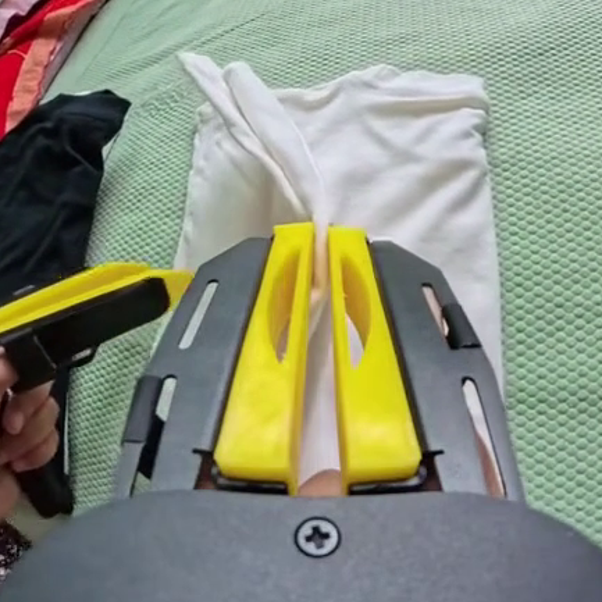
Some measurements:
[INFO] farther one between the spot at pixel (537, 248) and the spot at pixel (356, 52): the spot at pixel (356, 52)
[INFO] the spot at pixel (166, 95) vs the spot at pixel (82, 214) closest: the spot at pixel (82, 214)
[INFO] far object the spot at pixel (63, 406) vs the spot at pixel (18, 146): the spot at pixel (18, 146)
[INFO] range the spot at pixel (82, 214) to the spot at pixel (540, 123): 44 centimeters
[INFO] the spot at pixel (540, 123) camera distance: 26 centimeters
[INFO] distance between the spot at pixel (537, 248) and the spot at pixel (356, 52): 28 centimeters
